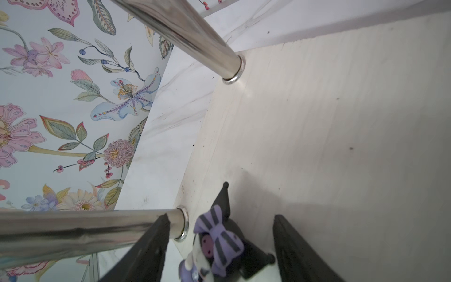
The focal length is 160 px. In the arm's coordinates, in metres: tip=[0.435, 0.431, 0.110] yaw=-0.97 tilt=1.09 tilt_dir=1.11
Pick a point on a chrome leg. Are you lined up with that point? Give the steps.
Chrome leg: at (97, 227)
Where the gripper would land if lowered vertically: (218, 223)
Error right in the image ~ -0.070 m
Error up in the image ~ -0.003 m
Image right, in the arm's axes = (cos(yaw), sin(yaw)) = (cos(-0.97), sin(-0.97)) = (0.565, -0.825)
Image up, in the arm's axes = (-sin(yaw), cos(yaw)) = (0.825, 0.565)
Move = error right * image right + error up * image up = -0.070 * (0.565, -0.825) + (-0.003) * (0.825, 0.565) = (-0.042, 0.056) m
New position = tip + move = (0.435, 0.431) + (-0.042, 0.056) = (0.393, 0.487) m
Distance to move = sqrt((-0.042)**2 + 0.056**2) = 0.070 m
Lined up (within 0.02 m)? 0.070 >= 0.02, so no
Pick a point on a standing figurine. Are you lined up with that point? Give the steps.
Standing figurine: at (217, 244)
Where the gripper would land if lowered vertically: (218, 223)
Error right in the image ~ 0.005 m
Error up in the image ~ -0.008 m
Image right, in the arm's axes = (cos(yaw), sin(yaw)) = (cos(-0.97), sin(-0.97)) = (0.565, -0.825)
Image up, in the arm's axes = (-sin(yaw), cos(yaw)) = (0.825, 0.565)
Move = error right * image right + error up * image up = 0.005 * (0.565, -0.825) + (-0.008) * (0.825, 0.565) = (-0.004, -0.009) m
New position = tip + move = (0.435, 0.431) + (-0.004, -0.009) = (0.431, 0.422) m
Distance to move = sqrt((-0.004)**2 + (-0.009)**2) = 0.010 m
Lined up (within 0.02 m)? 0.010 < 0.02, so yes
